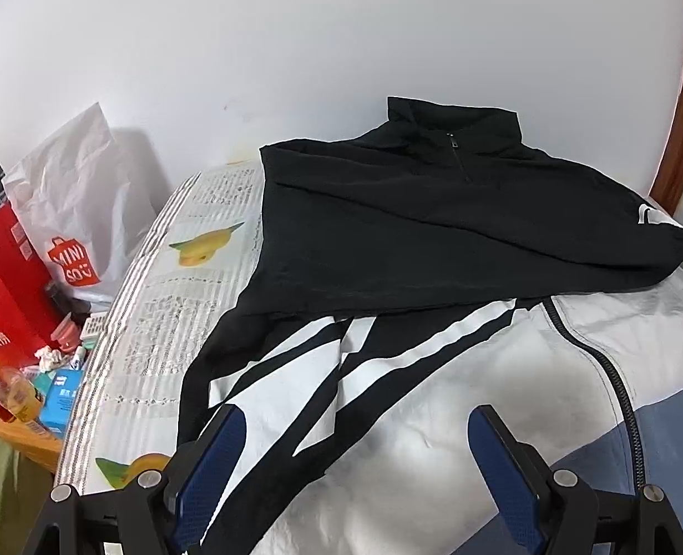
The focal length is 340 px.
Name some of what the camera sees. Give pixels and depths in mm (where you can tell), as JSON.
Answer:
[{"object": "bottle", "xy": [13, 394]}, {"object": "white shopping bag", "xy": [80, 200], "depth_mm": 371}, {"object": "bed sheet", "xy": [185, 288], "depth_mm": 285}, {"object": "large jacket", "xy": [418, 222], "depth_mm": 346}]

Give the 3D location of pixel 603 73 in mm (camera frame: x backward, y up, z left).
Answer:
(-382, 378, -443)

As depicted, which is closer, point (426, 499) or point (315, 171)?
point (426, 499)

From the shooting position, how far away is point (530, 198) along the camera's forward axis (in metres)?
0.398

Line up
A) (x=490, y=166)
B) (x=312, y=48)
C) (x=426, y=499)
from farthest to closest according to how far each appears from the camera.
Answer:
(x=490, y=166), (x=312, y=48), (x=426, y=499)

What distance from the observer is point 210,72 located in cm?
40.1

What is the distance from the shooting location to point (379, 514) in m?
0.148

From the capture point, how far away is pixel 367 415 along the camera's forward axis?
0.188m

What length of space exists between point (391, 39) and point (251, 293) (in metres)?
0.397

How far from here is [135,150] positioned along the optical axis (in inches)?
17.99

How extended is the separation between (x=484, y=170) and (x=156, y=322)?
449 mm

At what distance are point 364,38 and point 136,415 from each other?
49.9 cm

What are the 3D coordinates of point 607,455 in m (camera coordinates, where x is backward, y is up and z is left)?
(-0.139, -0.103, -0.162)

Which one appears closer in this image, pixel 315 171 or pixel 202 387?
pixel 202 387

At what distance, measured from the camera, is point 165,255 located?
32.5cm

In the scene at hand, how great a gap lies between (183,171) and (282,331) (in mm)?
400

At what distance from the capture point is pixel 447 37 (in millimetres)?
383

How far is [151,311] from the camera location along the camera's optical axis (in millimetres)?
267
